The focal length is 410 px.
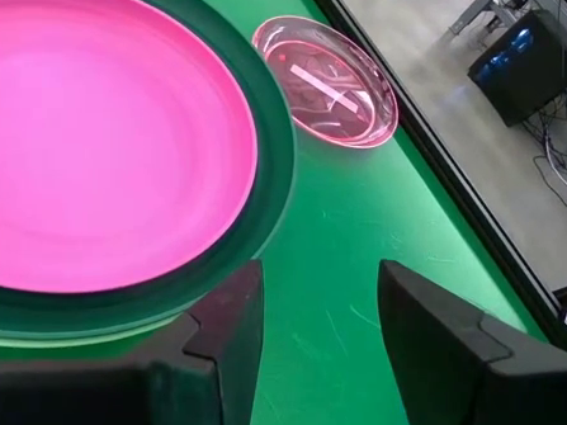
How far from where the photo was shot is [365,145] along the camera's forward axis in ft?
1.18

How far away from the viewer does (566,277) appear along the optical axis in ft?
6.55

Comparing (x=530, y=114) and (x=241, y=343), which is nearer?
(x=241, y=343)

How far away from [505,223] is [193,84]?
205.6 centimetres

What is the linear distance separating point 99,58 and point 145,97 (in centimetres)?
3.7

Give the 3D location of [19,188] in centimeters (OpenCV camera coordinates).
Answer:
(-12.9, -1.2, 20.0)

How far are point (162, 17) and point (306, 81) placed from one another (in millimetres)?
151

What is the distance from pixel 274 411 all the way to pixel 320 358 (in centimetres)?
4.4

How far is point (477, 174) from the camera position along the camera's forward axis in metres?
2.10

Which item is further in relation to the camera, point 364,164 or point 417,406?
point 364,164

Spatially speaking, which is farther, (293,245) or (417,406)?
(293,245)

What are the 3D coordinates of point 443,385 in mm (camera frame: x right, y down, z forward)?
(29, 31, 74)

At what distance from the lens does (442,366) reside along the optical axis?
0.07 metres

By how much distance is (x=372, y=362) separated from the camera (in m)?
0.27

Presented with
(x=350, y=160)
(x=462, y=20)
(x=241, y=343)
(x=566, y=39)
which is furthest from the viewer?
(x=462, y=20)

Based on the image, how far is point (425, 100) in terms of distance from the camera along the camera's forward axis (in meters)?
2.23

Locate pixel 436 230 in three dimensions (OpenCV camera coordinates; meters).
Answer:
(0.136, 0.016, 0.365)

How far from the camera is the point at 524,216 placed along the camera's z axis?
6.873 ft

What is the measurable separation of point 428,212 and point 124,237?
266 millimetres

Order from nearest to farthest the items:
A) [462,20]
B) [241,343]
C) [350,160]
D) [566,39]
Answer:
1. [241,343]
2. [350,160]
3. [566,39]
4. [462,20]

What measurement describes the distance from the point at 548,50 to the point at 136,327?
2813mm

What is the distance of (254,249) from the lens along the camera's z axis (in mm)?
209

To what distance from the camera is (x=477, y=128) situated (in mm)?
2334
